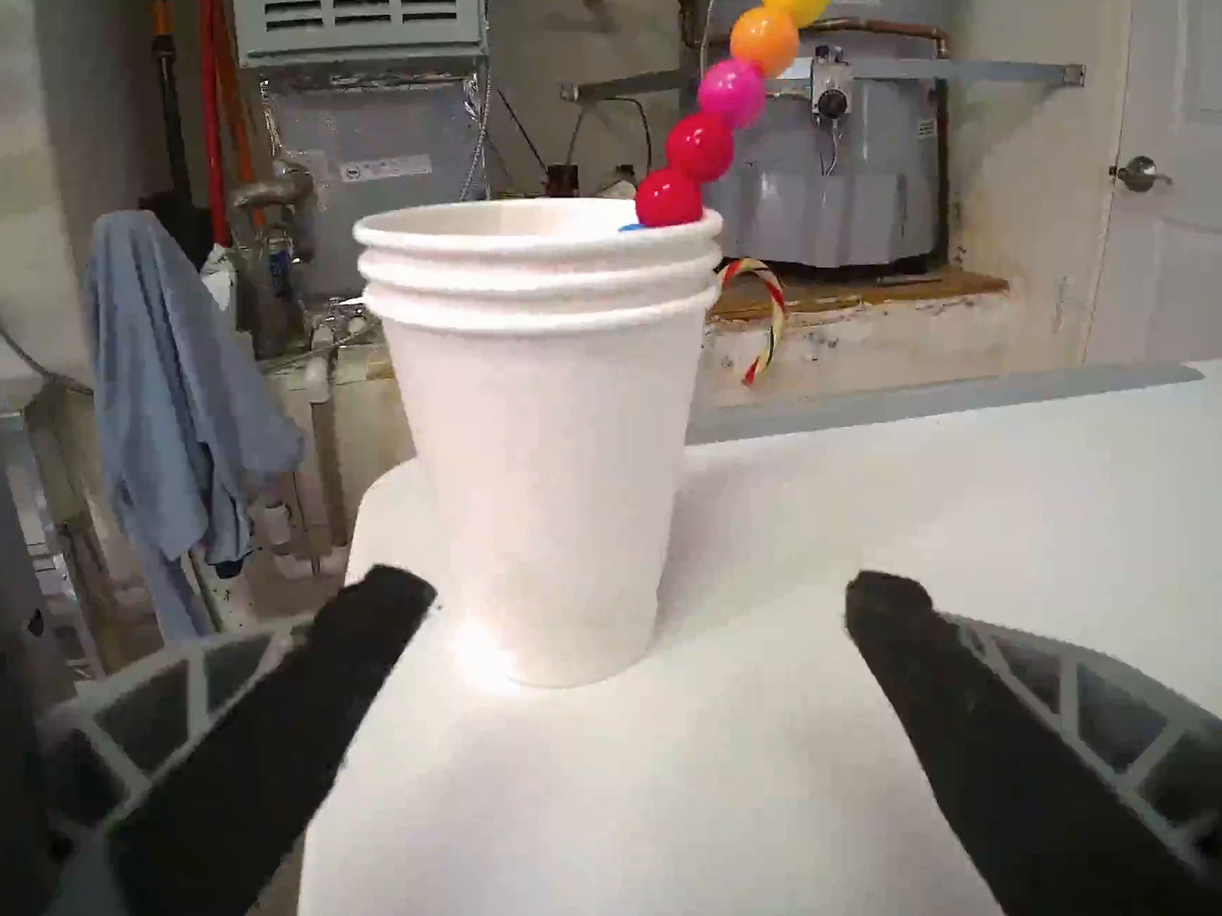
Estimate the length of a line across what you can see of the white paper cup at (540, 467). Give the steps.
True size ≈ 14.2 cm
Opposite edges: (537, 199), (543, 685)
Size in the image = √((543 - 537)² + (685 - 199)²) = 486 px
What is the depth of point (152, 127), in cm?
119.8
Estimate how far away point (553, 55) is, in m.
1.686
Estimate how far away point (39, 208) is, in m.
0.827
